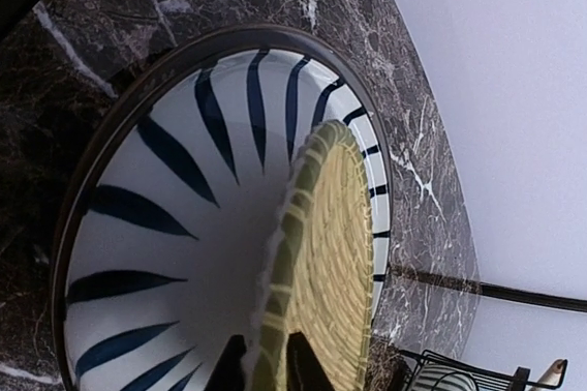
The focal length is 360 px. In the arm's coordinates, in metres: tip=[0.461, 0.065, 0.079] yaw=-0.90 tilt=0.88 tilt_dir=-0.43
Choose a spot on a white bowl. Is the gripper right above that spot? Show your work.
White bowl: pixel (168, 220)
Spot straight below the gripper: (186, 304)
Error right in the image ~ -0.005 m
Error up in the image ~ 0.033 m
Image right, in the arm's axes = (cos(yaw), sin(yaw)) = (cos(-0.90), sin(-0.90)) = (0.622, -0.783)
Image up, in the arm's axes = (-sin(yaw), cos(yaw)) = (0.783, 0.622)
Move = error right * image right + error up * image up = -0.005 * (0.622, -0.783) + 0.033 * (0.783, 0.622) = (0.023, 0.024) m
Target = tip + move = (0.461, 0.065) + (0.023, 0.024) = (0.484, 0.089) m
Length of the move = sqrt(0.023**2 + 0.024**2) = 0.033 m
Lined up (within 0.02 m)? 0.033 >= 0.02, so no
